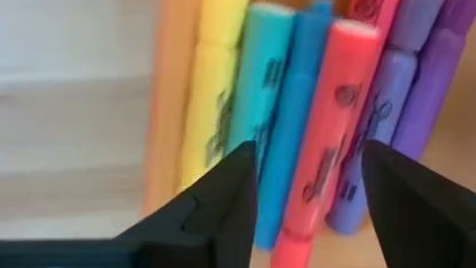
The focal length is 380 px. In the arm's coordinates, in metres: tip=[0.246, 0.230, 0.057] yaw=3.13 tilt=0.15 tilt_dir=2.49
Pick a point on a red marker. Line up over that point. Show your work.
Red marker: at (351, 48)
Where the gripper would land: (296, 98)
Error right in the image ≈ 0.018 m
Error up in the image ≈ 0.022 m
Image right, in the arm's axes = (cos(yaw), sin(yaw)) = (cos(3.13), sin(3.13)) = (-1.000, 0.012)
Image up, in the arm's axes = (-sin(yaw), cos(yaw)) = (-0.012, -1.000)
Move = error right · image right + error up · image up = 0.018 · (-1.000, 0.012) + 0.022 · (-0.012, -1.000) = (-0.018, -0.022) m
Target = tip + move = (0.246, 0.230) + (-0.018, -0.022) = (0.228, 0.208) m
Distance to move = √((-0.018)² + (-0.022)²) = 0.028 m
Lined up before moving (within 0.02 m)? 0.028 ≥ 0.02, so no
